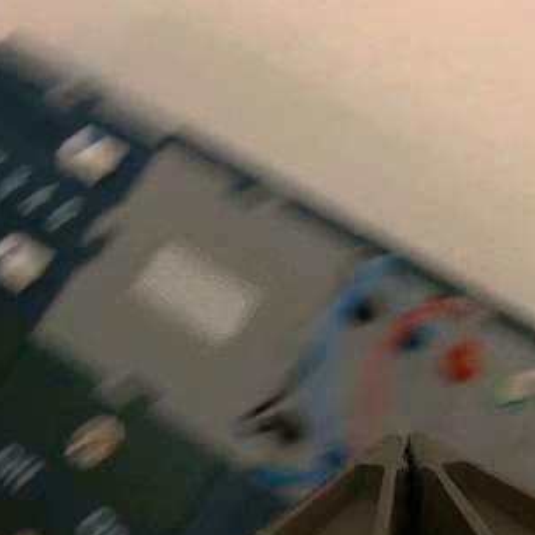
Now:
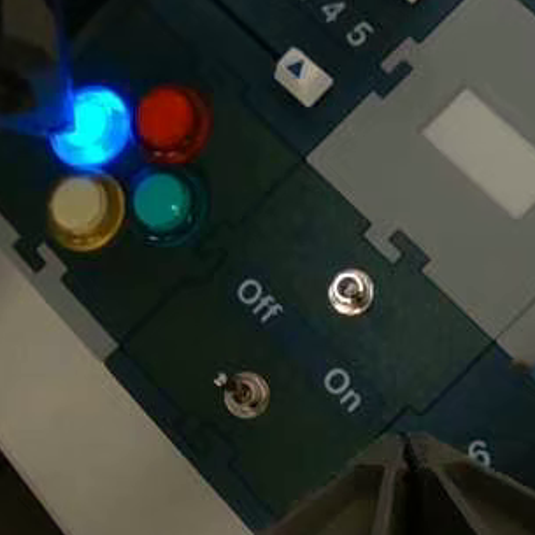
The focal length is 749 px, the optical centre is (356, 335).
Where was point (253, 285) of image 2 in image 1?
[10, 452]
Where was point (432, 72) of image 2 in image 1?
[133, 233]
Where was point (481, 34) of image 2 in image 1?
[169, 192]
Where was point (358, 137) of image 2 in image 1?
[81, 301]
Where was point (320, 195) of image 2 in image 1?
[55, 360]
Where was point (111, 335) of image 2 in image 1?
out of view
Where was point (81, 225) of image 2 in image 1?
out of view
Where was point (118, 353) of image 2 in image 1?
out of view
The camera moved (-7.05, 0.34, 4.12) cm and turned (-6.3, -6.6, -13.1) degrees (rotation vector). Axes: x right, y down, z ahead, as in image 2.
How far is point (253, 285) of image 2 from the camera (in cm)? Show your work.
Same point in image 1: (10, 452)
Lens distortion: small
Corrected for the turn = (10, 452) rotated by (6.3, 6.6, 13.1) degrees = (104, 298)
Shift in x = 104 − 253 = -149 px
Pixels from centre = 104 − 356 = -252 px
Depth = (focal length × move right − pixels from centre × move ahead) ÷ shift = (749 × (-7.05) − (-252) × 4.12) ÷ (-149) = (-5280.45 − (-1038.24)) ÷ (-149) = -4242.21 ÷ (-149) = 28.5 cm
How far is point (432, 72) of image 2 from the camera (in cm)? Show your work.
Same point in image 1: (133, 233)
Lens distortion: small
Corrected for the turn = (133, 233) rotated by (6.3, 6.6, 13.1) degrees = (257, 113)
Shift in x = 257 − 432 = -175 px
Pixels from centre = 257 − 356 = -99 px
Depth = (focal length × move right − pixels from centre × move ahead) ÷ shift = (749 × (-7.05) − (-99) × 4.12) ÷ (-175) = (-5280.45 − (-407.88)) ÷ (-175) = -4872.57 ÷ (-175) = 27.8 cm
